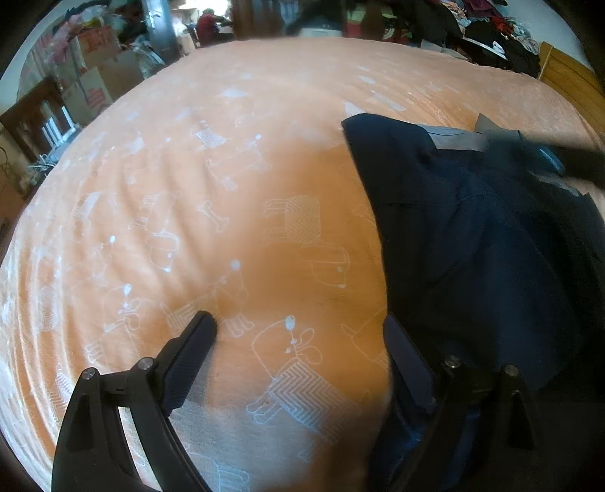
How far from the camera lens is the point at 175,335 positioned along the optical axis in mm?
87

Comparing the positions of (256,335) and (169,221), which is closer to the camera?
(256,335)

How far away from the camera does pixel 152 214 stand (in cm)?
12.2

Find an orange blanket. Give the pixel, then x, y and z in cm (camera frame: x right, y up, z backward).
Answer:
[235, 181], at (-4.2, 4.4, -13.7)

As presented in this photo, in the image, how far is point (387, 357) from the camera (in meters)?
0.09

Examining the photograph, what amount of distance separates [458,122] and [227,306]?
13.53 inches

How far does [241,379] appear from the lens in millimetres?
79

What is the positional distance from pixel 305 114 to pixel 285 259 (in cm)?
15.5

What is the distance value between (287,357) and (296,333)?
0.40 inches

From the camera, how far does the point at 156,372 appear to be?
6.0 centimetres

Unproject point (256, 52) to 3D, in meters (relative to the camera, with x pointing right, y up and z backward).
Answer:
(-0.111, 0.495, -0.416)

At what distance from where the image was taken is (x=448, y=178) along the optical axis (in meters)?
0.13

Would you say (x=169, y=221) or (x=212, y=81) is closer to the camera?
(x=169, y=221)

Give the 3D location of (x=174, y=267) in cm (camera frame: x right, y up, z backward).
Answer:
(-6.3, -0.7, -10.4)

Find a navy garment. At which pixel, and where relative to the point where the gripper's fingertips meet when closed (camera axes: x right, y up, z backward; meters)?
[472, 235], offset (0.100, 0.045, 0.020)

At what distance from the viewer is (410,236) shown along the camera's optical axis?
11.7 centimetres

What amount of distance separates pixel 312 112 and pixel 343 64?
27.5 cm

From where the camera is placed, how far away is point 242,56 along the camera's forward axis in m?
0.40

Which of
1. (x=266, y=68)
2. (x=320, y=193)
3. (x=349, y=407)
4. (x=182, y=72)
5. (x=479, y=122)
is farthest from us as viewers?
(x=182, y=72)
